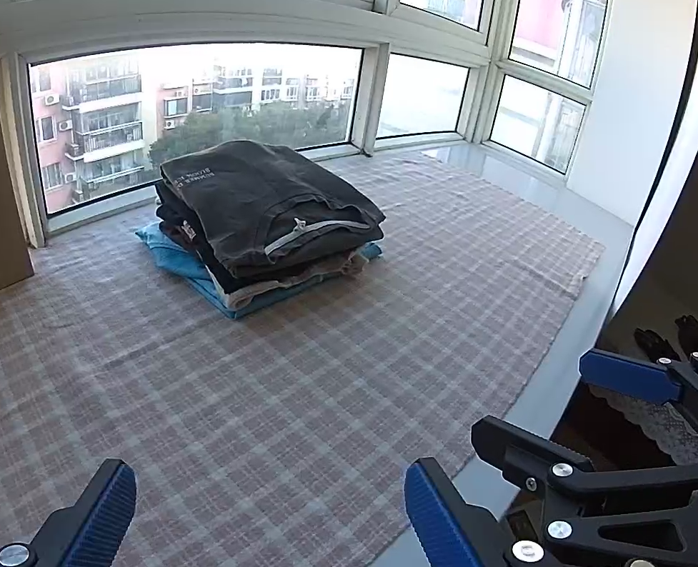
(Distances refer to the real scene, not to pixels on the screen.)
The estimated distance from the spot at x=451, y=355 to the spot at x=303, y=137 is 722 mm.
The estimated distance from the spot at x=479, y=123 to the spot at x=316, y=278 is 1370 mm.
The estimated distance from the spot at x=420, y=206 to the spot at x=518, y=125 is 964 mm.
